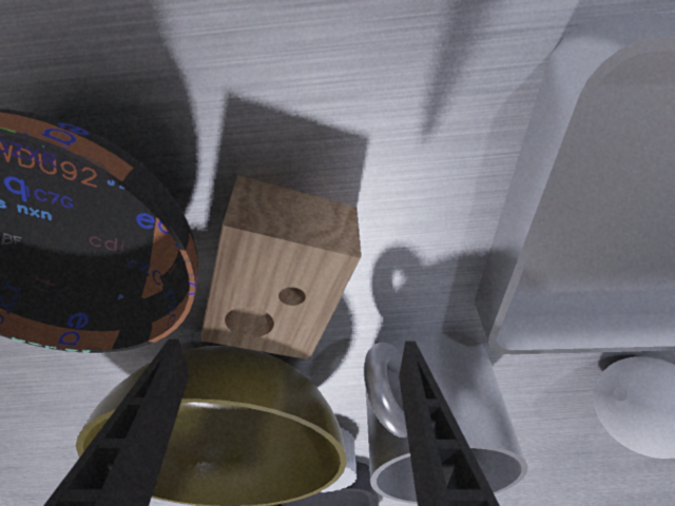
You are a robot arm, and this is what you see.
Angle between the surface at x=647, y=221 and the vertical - 90°
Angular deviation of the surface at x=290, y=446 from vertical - 32°
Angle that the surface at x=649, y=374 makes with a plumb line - 11°
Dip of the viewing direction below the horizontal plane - 48°
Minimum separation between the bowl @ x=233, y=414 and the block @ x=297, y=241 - 1.1 cm
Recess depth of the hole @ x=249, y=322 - 0.6 cm
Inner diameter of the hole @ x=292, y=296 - 1.0 cm
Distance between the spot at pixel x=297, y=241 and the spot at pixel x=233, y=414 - 16.6 cm
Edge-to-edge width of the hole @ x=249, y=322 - 1.9 cm
